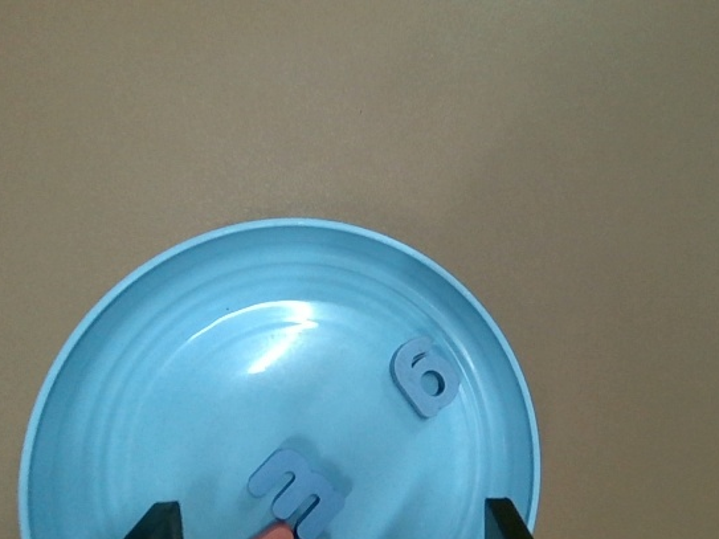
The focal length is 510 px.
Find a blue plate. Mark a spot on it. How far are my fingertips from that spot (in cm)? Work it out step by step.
Where the fingertips would meet: at (334, 506), depth: about 16.4 cm
Blue plate: at (246, 344), depth: about 22.0 cm
Forward = object depth - fingertip depth = 22.0 - 16.4 = 5.6 cm
Right of the fingertips: about -4.1 cm
Down from the fingertips: about -4.9 cm
Total distance = sqrt(forward^2 + right^2 + down^2) = sqrt(5.6^2 + (-4.1)^2 + (-4.9)^2) = 8.5 cm
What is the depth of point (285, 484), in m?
0.216
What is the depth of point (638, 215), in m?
0.269
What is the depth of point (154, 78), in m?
0.226
